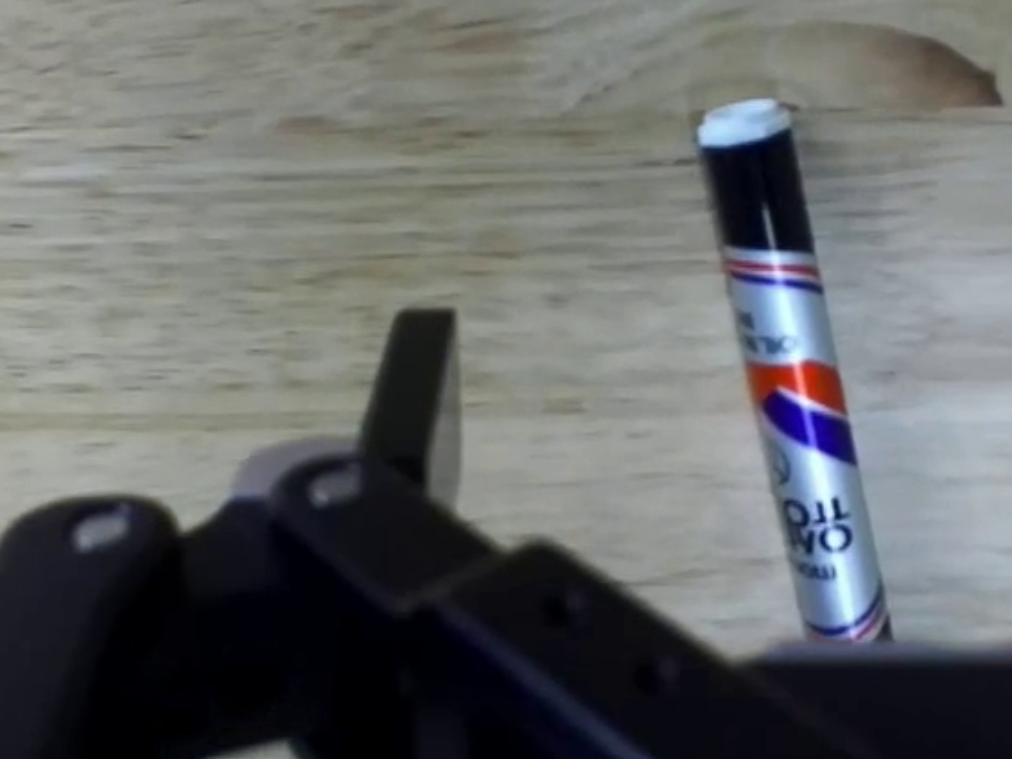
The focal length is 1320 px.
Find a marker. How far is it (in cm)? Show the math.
Location: (799, 395)
Opposite edges: (747, 383), (838, 365)
Span in pixels = sqrt((838 - 747)^2 + (383 - 365)^2) = 93 px
True span: about 1.6 cm
Distance = focal length * true span / span in pixels = 1320 * 1.6 / 93 = 22.7 cm
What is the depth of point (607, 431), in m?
0.248
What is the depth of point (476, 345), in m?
0.245
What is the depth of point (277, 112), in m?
0.237
